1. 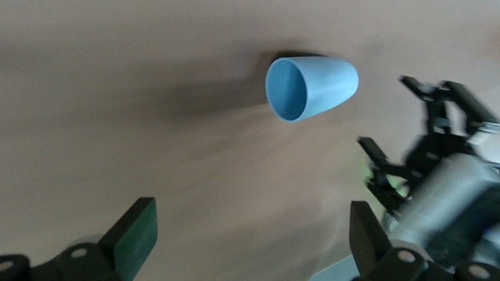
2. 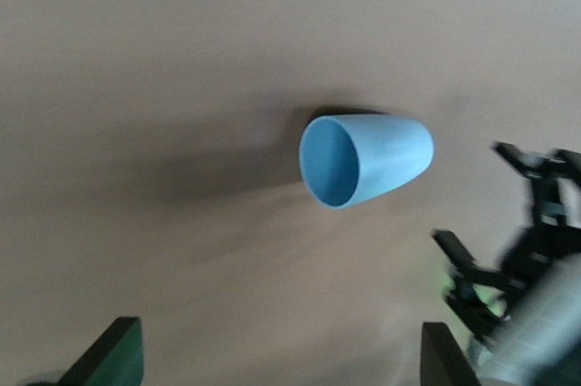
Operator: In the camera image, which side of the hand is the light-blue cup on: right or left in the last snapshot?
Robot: Right
